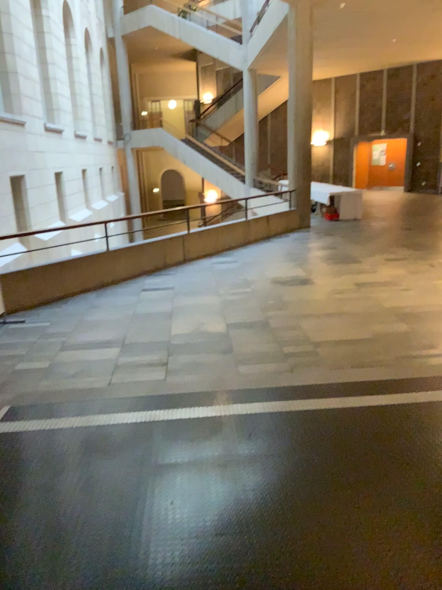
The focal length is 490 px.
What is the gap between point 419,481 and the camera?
2.46m

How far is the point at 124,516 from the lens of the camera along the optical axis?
7.60 ft

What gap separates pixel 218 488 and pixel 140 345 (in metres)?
2.35

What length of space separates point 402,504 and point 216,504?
88 centimetres

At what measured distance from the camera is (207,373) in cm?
406

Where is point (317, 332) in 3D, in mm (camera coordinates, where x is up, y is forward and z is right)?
(-427, 4832, 962)

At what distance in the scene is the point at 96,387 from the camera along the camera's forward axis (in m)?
3.88

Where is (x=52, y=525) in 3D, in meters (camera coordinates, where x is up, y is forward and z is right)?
(-1.10, 2.28, -0.78)

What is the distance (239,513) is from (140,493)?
1.73 ft

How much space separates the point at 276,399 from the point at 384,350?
1351 millimetres

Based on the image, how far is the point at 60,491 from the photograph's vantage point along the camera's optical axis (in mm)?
2537

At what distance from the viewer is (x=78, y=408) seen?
3502 mm

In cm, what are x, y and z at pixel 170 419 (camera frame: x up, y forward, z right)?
(-87, 327, -33)

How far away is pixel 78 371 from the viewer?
13.8ft

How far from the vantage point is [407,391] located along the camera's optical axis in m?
3.53

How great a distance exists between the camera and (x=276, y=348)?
450 centimetres

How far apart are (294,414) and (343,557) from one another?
130cm

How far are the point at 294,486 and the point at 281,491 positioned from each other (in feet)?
0.27
